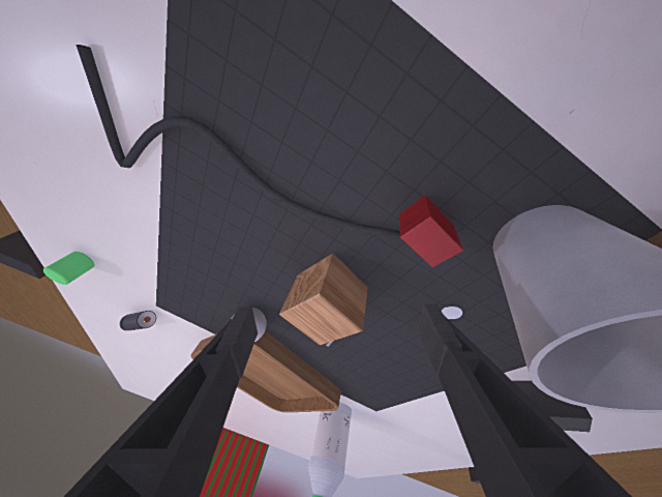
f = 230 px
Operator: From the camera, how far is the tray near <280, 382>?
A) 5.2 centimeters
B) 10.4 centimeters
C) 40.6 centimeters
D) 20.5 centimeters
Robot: C
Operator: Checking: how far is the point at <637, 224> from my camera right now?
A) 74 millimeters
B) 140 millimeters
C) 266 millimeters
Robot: B
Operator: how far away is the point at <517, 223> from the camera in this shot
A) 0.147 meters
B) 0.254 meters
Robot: A
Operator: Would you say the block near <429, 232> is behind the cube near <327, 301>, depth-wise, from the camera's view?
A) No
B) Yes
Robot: A
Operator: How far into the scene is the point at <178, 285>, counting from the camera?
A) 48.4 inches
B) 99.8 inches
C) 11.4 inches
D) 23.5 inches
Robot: C
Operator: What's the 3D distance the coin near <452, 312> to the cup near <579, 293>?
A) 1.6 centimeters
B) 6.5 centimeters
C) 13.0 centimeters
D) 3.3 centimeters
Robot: C
